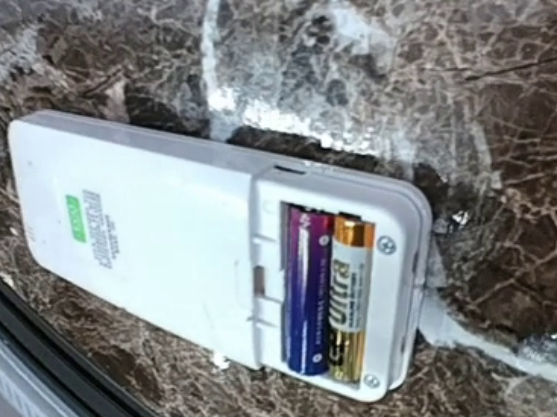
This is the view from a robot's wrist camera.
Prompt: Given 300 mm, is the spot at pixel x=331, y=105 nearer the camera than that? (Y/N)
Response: Y

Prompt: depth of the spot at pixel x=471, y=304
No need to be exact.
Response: The camera is 109 mm from the spot at pixel x=471, y=304.

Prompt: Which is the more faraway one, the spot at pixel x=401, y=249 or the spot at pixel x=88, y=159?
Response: The spot at pixel x=88, y=159.

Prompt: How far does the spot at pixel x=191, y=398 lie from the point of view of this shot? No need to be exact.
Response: Roughly 183 mm from the viewpoint.

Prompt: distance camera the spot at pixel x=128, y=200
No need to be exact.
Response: The depth is 132 mm.

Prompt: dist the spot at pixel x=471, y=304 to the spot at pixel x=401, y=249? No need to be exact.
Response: Roughly 25 mm.

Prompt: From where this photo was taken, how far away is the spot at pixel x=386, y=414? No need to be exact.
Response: It's about 135 mm away.

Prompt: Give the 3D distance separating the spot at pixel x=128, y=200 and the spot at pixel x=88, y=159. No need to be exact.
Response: Straight line: 18 mm.

